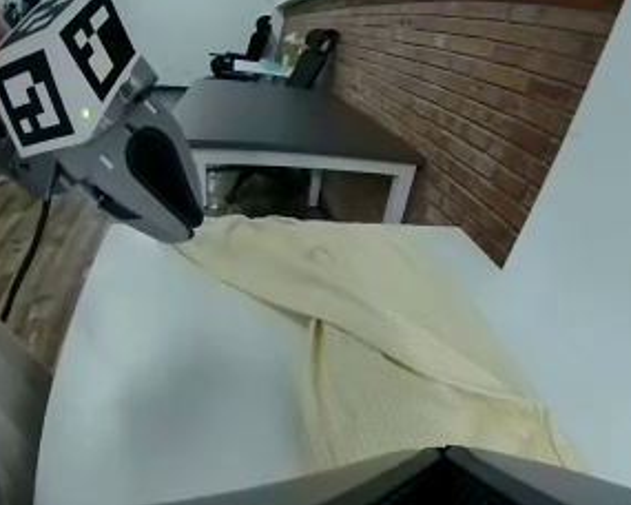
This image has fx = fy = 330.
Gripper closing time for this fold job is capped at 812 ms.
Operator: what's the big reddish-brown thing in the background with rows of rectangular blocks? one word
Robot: Wall
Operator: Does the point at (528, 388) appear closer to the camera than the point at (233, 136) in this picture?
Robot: Yes.
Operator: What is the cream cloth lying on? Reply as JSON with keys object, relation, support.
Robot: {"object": "cream cloth", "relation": "on", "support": "white table"}
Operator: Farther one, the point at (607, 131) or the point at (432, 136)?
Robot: The point at (432, 136).
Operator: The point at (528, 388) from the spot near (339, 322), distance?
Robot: 26.6 centimetres.
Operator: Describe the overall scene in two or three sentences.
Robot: It's an indoor, office-like room with a robot workspace in the foreground. A grey gripper with black-and-white square markers reaches in from the left towards a loosely spread cream fabric. Further back there are a dark-topped desk and black chairs.
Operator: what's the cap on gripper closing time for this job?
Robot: 812 ms
